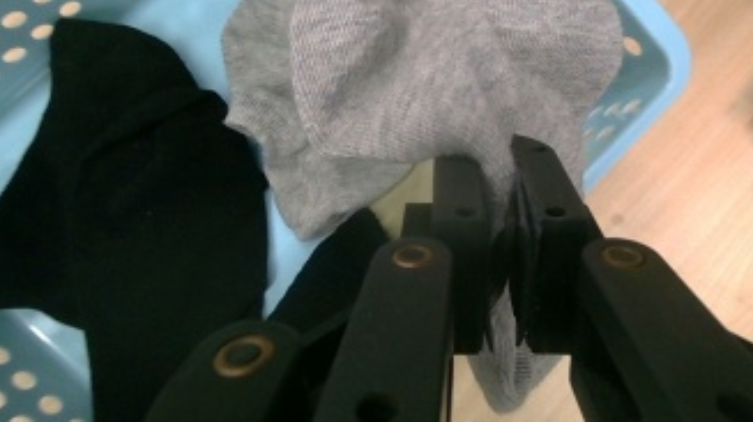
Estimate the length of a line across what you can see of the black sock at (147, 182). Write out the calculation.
True size ~ 12.0 cm
Edge pixels: (41, 310), (219, 98)
Apparent size = sqrt((219 - 41)**2 + (310 - 98)**2) = 277 px
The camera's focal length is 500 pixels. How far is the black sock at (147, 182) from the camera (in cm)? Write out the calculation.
Distance = focal length * true size / apparent size = 500 * 12.0 / 277 = 21.7 cm
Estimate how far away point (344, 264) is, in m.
0.229
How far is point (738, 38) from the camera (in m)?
0.277
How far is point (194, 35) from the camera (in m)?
0.242
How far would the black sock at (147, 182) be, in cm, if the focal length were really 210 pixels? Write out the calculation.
Distance = focal length * true size / apparent size = 210 * 12.0 / 277 = 9.1 cm
